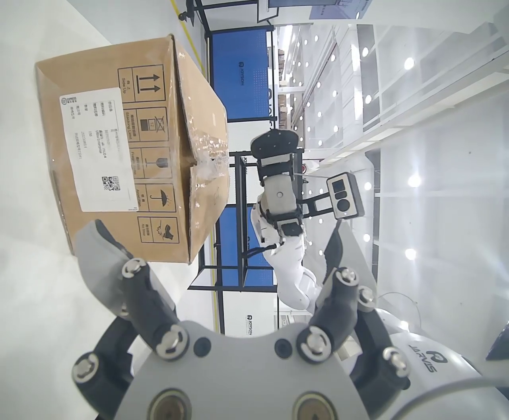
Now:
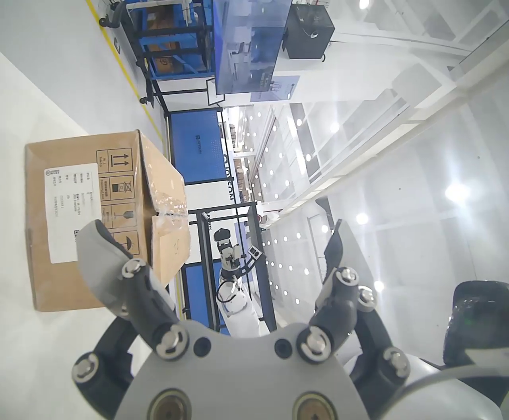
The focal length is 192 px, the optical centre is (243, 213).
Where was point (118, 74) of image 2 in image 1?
out of view
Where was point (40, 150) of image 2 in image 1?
[51, 69]
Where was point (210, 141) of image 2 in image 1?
[254, 70]
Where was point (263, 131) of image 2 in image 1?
[317, 60]
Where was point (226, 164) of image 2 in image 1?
[270, 101]
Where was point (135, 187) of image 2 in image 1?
[169, 125]
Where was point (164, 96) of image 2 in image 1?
[205, 11]
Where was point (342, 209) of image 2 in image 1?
[394, 167]
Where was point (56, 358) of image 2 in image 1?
[94, 301]
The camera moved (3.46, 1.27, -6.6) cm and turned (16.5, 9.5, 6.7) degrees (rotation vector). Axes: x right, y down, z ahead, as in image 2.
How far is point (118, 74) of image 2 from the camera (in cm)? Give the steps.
Match in image 1: out of view, so can't triangulate
Depth ≈ 179.6 cm
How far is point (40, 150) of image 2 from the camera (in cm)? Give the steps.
Match in image 1: (51, 69)
Lens distortion: too large to triangulate
Depth ≈ 23.9 cm
